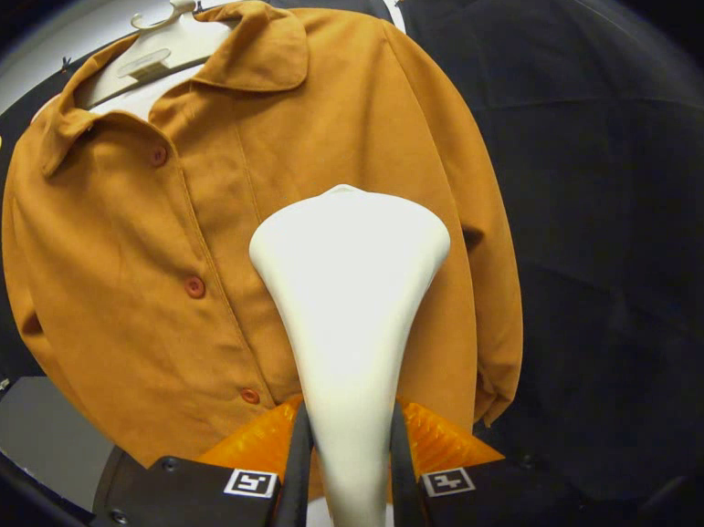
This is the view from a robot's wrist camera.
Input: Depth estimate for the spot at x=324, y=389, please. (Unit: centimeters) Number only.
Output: 11.0
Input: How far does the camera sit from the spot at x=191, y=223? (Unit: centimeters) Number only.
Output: 15.6
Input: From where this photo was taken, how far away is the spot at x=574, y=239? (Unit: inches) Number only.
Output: 16.7
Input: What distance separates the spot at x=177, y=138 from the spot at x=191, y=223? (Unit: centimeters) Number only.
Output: 6.6
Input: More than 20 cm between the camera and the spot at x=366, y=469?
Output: no
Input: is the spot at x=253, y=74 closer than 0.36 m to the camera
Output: yes
